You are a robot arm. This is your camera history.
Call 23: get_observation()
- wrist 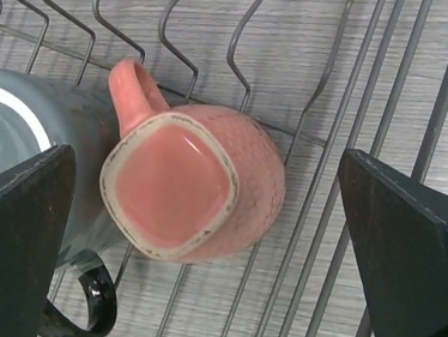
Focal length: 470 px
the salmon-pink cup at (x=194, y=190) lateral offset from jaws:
0.003 m left
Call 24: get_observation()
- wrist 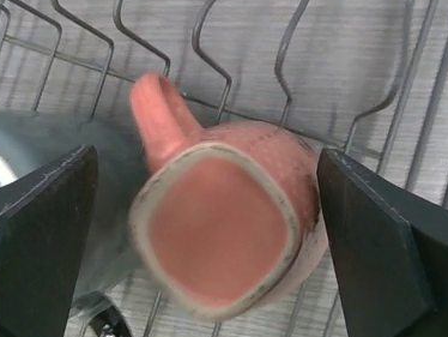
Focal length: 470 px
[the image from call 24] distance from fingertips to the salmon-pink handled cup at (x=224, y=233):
0.027 m
